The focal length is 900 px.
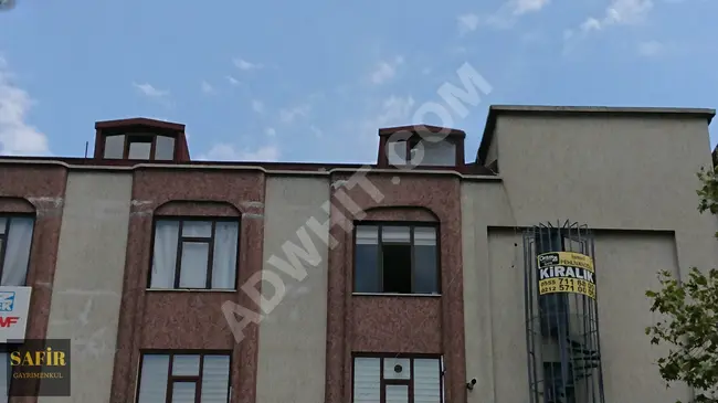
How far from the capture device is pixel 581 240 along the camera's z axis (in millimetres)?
23703

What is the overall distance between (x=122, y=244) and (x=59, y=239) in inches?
65.6

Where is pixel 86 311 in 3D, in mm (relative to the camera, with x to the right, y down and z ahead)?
(-6971, 2828, 23016)

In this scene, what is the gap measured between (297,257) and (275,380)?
3308 millimetres

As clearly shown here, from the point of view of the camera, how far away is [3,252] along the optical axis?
23656 millimetres

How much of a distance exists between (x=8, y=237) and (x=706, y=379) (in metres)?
17.4

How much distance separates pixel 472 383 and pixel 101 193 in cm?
1105

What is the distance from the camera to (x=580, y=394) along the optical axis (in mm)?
22422

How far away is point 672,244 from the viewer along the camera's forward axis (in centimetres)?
2431

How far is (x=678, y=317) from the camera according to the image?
18.6 metres

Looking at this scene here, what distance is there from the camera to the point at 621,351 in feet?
75.7

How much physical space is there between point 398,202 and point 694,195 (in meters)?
8.11

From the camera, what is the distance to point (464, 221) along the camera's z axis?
2430 cm

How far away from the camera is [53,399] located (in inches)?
869

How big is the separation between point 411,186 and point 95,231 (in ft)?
28.1

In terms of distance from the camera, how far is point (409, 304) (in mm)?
23250

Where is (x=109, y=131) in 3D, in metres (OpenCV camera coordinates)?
(-7.48, -2.09, 27.00)

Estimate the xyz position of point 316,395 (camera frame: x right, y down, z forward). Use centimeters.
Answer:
(-105, 482, 2228)
